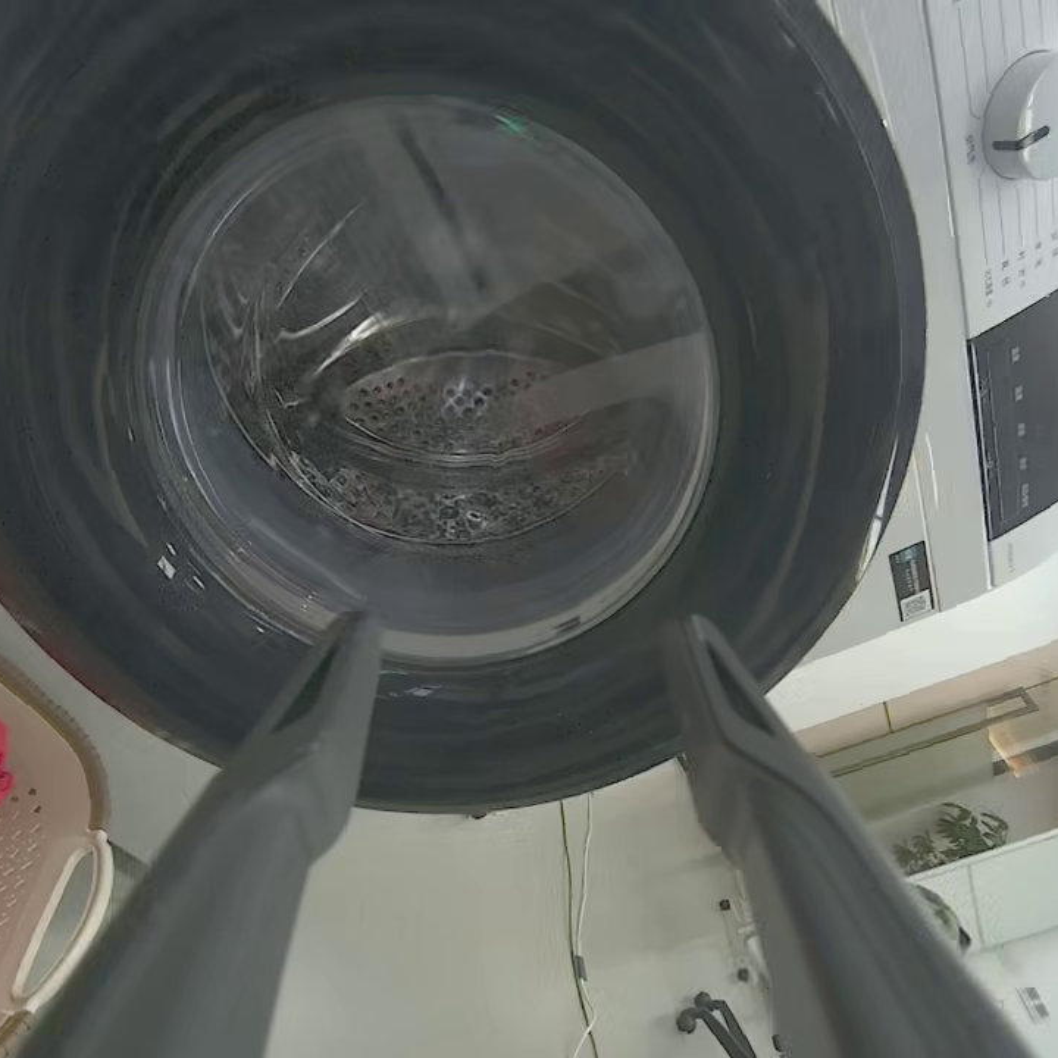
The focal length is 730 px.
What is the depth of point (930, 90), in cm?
31.0
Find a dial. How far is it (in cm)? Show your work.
Pixel: (1052, 85)
Opposite edges: (1044, 52), (1044, 180)
Apparent size = 180 − 52 = 128 px
True size ≈ 5.4 cm
Depth = focal length × true size ÷ apparent size = 730 × 5.4 ÷ 128 = 30.8 cm
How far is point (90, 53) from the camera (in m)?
0.27
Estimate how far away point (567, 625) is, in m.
0.42
